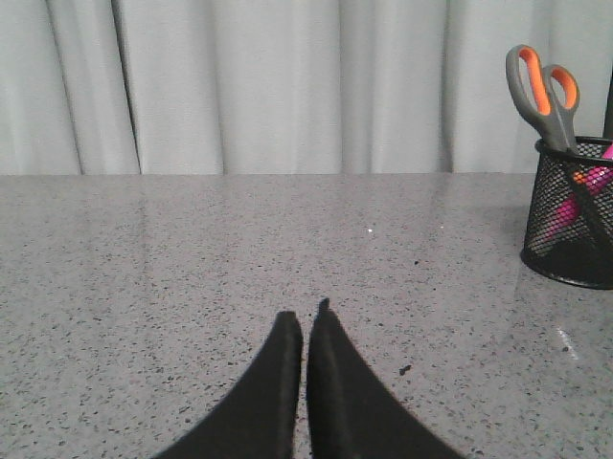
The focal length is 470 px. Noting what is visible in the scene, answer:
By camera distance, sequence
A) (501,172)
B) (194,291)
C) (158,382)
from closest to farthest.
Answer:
(158,382)
(194,291)
(501,172)

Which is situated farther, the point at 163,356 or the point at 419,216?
the point at 419,216

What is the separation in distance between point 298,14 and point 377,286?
0.353m

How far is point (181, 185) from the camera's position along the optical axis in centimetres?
57.5

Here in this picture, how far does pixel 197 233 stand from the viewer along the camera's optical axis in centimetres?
43.9

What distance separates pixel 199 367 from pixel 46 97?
0.467 meters

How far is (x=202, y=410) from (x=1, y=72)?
0.526m

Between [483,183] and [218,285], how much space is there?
0.399m

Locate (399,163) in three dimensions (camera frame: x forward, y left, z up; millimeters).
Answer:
(646, -127, 65)

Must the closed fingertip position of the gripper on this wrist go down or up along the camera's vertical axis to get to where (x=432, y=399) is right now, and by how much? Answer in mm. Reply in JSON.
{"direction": "down", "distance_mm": 63}

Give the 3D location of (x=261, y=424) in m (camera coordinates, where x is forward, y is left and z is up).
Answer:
(0.068, 0.006, -0.030)

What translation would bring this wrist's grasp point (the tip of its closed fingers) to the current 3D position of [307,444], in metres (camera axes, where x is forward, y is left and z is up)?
(0.096, -0.001, -0.071)

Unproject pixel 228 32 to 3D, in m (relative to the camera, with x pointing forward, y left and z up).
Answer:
(0.601, 0.099, 0.225)

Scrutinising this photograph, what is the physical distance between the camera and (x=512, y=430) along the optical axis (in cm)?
22.2

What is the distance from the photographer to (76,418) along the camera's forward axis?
0.227 m

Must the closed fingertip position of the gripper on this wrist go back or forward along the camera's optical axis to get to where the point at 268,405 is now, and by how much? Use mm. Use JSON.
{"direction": "back", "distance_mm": 44}

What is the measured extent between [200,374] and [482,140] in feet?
1.709

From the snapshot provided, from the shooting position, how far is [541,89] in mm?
379

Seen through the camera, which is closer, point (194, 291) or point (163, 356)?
point (163, 356)

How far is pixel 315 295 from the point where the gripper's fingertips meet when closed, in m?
0.220

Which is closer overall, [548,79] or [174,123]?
[548,79]

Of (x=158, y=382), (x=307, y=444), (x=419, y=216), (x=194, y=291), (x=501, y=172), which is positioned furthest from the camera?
(x=501, y=172)

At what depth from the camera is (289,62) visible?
0.581m

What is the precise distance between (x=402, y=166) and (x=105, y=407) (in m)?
0.500

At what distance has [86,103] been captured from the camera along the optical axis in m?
0.591

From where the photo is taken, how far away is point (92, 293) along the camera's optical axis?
1.105 feet

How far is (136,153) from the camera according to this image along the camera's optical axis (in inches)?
24.34
